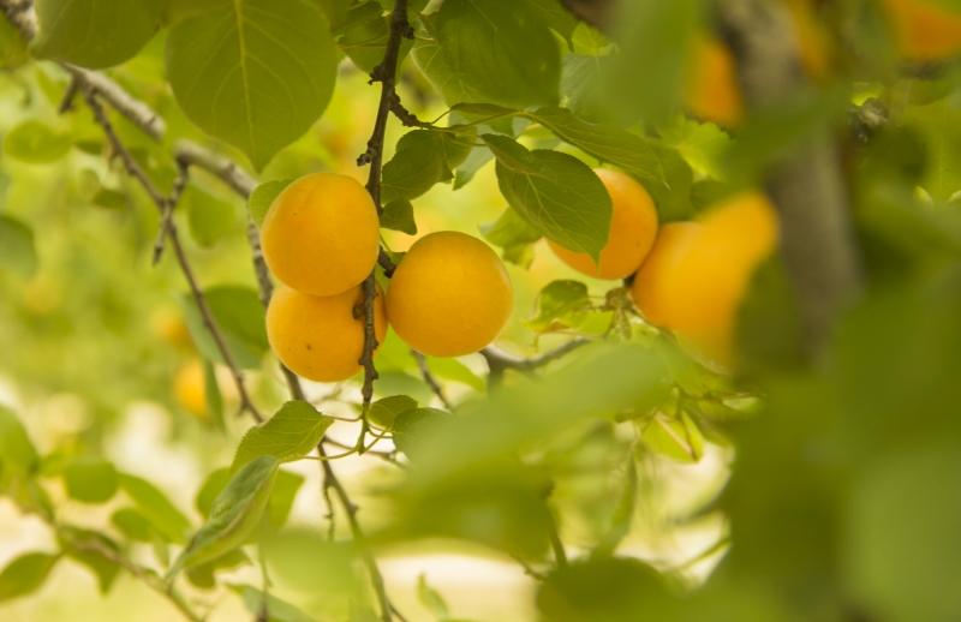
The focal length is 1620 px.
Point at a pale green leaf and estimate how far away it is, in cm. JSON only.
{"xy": [554, 193], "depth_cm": 61.5}
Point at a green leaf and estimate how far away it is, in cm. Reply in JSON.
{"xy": [627, 157], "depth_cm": 62.2}
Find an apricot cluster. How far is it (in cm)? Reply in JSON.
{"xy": [338, 264], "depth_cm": 58.2}
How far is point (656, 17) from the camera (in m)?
0.366
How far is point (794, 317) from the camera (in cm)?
39.6
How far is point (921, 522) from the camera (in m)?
0.358
